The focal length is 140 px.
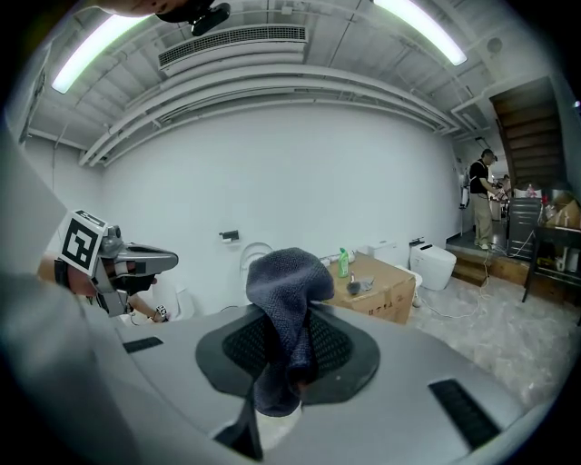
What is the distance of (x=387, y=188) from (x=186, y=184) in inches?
90.76

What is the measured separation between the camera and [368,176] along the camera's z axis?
1418 millimetres

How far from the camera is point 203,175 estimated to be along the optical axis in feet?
3.966

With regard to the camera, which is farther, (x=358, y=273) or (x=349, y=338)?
(x=358, y=273)

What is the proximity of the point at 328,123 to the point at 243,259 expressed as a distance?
1701 millimetres

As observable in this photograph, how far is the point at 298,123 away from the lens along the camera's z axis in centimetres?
126.4

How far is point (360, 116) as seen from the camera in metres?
1.334

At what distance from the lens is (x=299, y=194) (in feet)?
4.423

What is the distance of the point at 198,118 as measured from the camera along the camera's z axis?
3.485 ft

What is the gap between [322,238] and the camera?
1427 mm

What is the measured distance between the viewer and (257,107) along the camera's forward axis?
1.188 metres

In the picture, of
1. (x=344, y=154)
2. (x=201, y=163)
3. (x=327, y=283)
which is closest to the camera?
(x=327, y=283)

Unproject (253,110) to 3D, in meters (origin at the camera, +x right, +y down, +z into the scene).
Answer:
(-0.421, -1.348, 1.188)

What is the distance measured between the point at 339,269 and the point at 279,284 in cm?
101.0

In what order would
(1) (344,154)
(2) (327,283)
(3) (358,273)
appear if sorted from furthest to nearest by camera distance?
(1) (344,154) → (3) (358,273) → (2) (327,283)

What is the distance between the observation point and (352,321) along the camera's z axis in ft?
0.222

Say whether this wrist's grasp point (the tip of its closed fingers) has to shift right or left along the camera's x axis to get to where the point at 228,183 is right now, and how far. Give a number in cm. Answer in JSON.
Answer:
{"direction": "left", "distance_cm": 62.5}

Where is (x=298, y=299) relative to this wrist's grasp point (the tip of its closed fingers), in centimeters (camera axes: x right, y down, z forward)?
(1.1, -1.3, -2.9)

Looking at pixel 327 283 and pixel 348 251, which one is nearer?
pixel 327 283

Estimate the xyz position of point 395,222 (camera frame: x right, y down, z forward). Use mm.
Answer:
(1335, -126, 1530)

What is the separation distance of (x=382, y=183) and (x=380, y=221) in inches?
18.57

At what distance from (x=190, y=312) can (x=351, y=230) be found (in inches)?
76.98

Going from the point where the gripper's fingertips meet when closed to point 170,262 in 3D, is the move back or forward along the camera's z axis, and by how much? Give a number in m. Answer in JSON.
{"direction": "forward", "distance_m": 0.079}

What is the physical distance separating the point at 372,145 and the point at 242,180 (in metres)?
1.589

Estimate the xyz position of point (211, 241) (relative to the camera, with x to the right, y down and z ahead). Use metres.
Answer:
(-0.830, 0.087, 1.291)

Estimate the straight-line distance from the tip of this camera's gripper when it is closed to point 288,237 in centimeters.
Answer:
127.7

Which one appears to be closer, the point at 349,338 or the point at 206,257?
the point at 349,338
